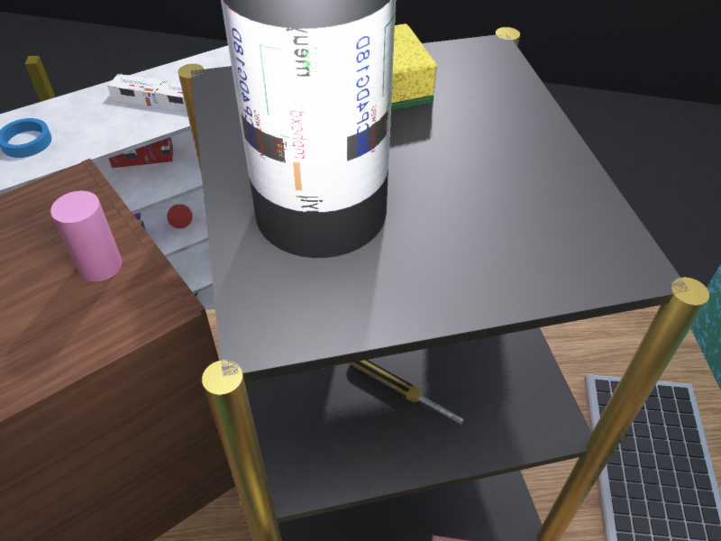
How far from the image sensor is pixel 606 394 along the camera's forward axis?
0.82 metres

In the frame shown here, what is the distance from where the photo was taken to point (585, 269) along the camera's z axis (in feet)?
1.38

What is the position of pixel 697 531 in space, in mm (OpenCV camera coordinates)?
(355, 275, 713)

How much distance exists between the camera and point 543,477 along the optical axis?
77.0 centimetres

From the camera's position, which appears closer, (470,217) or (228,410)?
(228,410)

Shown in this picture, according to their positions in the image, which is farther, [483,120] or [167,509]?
[167,509]

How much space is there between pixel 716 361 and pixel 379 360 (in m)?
0.61

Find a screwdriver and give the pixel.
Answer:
[398, 386]

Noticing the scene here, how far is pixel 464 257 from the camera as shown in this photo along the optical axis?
0.43 m

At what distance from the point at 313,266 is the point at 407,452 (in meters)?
0.22

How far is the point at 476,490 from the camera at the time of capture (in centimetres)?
75.0

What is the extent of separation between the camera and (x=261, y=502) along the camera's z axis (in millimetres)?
472

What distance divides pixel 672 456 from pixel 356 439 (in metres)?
0.42

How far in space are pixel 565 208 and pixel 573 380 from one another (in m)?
0.46

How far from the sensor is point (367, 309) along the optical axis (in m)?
0.40

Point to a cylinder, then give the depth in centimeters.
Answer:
[86,235], 52.6 centimeters

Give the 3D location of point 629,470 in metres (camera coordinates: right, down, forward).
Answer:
(0.302, 0.224, 0.758)

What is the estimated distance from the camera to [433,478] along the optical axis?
544 millimetres

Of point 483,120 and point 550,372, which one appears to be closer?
point 483,120
